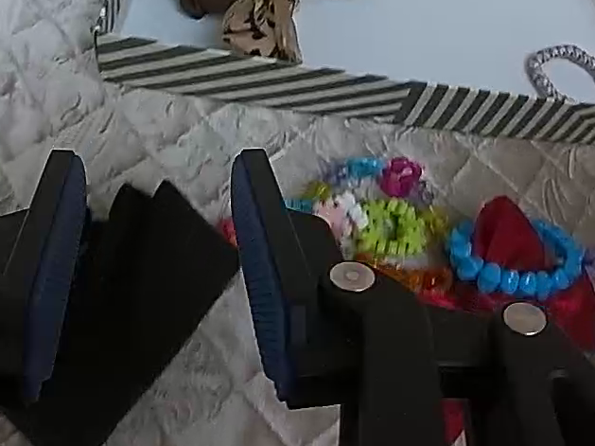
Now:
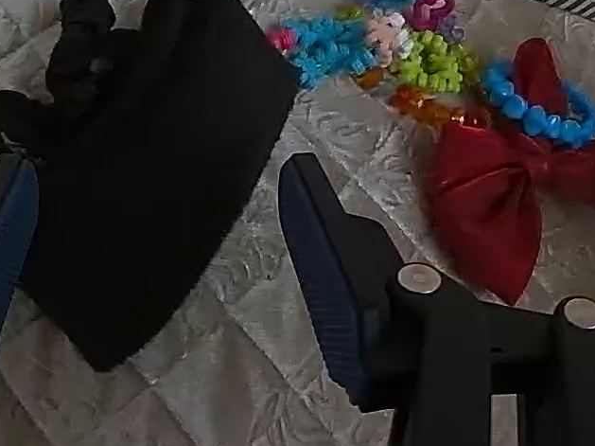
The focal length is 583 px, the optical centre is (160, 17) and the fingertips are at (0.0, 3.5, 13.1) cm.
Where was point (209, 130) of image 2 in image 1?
[157, 296]
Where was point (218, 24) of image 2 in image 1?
[158, 223]
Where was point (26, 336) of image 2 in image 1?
[9, 442]
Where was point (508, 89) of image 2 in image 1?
[465, 250]
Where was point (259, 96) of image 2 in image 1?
[192, 278]
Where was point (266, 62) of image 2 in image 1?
[207, 250]
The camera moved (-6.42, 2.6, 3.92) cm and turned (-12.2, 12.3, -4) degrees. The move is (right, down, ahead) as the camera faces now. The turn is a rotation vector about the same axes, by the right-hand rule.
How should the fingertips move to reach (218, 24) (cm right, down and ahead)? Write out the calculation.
In image 1: (158, 223)
Lens distortion: small
Without the rotation = (158, 223) rotated by (12.2, -12.3, 4) degrees = (24, 89)
Disparity in x = 24 − 218 = -194 px
Pixels from centre = 24 − 160 = -136 px
Depth = (focal length × move right − pixels from centre × move ahead) / disparity = (583 × (-6.42) − (-136) × 3.92) / (-194) = (-3742.86 − (-533.12)) / (-194) = -3209.74 / (-194) = 16.5 cm
Right of the camera = (x − centre x) × depth / focal length = (218 − 160) × 16.5 / 583 = 1.6 cm
Down from the camera = (y − centre y) × depth / focal length = (24 − 17) × 16.5 / 583 = 0.2 cm
Offset = (right, down, depth) − fingertips = (1.6, 0.2, 16.5) − (0.0, 3.5, 13.1) = (1.6, -3.3, 3.4) cm
Between the fingers? no
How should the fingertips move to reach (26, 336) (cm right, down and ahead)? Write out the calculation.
In image 1: (9, 442)
Lens distortion: too large to triangulate
Depth ≈ 13.7 cm
Right of the camera ≈ -3.6 cm
Down from the camera ≈ 8.6 cm
Offset = (right, down, depth) − fingertips = (-3.6, 8.6, 13.7) − (0.0, 3.5, 13.1) = (-3.6, 5.1, 0.6) cm
Between the fingers? no
